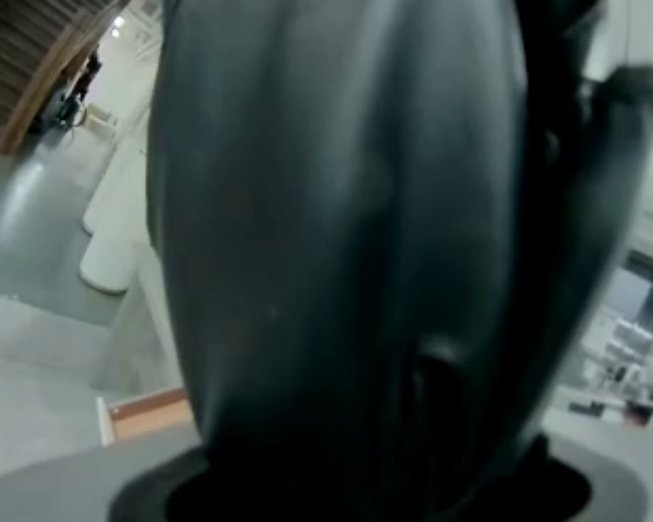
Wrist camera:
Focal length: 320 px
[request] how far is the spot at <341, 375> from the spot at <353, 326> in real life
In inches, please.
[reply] 0.4in
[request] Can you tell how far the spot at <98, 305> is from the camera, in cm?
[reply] 142.3cm
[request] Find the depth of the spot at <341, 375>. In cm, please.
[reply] 6.4cm
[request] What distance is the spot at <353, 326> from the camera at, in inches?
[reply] 2.4in
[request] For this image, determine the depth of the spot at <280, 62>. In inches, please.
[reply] 2.1in
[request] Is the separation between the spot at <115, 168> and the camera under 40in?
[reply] Nope
